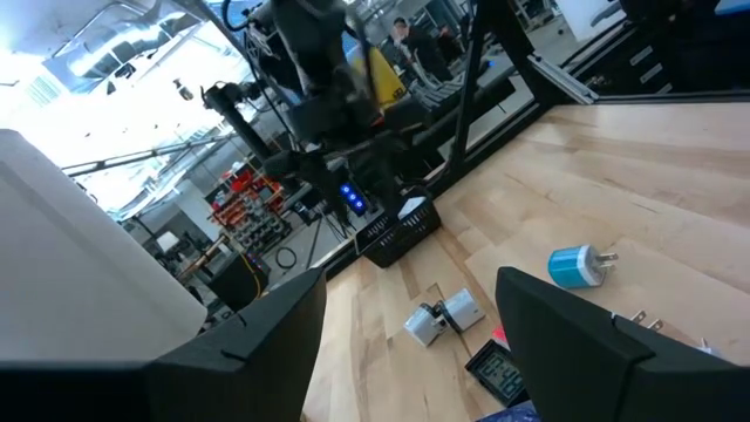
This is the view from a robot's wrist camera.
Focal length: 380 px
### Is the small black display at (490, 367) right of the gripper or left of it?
Right

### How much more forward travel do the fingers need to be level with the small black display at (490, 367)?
14.8 cm

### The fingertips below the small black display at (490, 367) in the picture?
No

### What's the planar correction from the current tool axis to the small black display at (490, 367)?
Right: 8.0 cm; down: 16.4 cm

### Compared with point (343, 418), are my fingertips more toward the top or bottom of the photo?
Top

